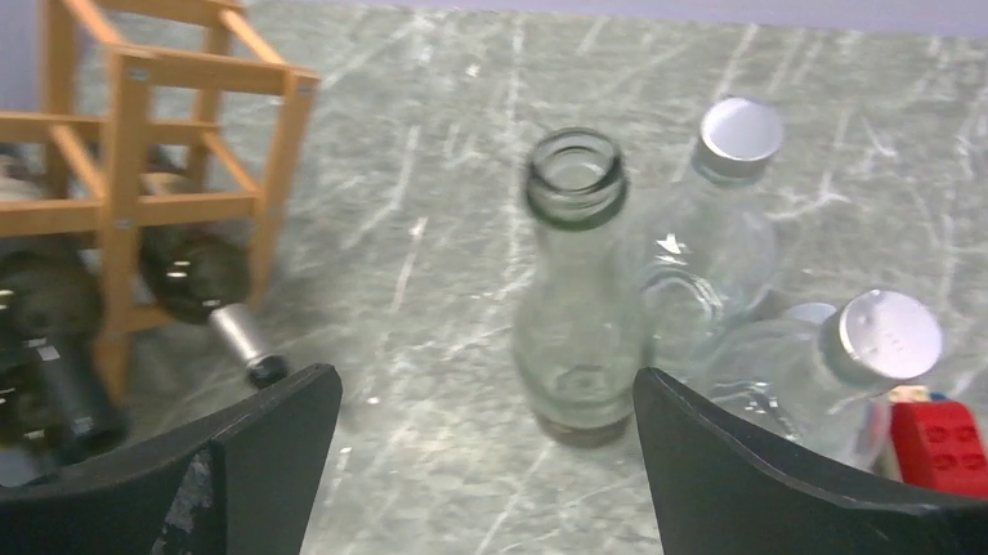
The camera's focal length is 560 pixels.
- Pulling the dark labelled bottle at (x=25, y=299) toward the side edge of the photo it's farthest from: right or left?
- right
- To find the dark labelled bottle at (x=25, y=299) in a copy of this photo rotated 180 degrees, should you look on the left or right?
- right
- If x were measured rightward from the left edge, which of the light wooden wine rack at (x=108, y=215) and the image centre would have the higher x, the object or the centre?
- the centre
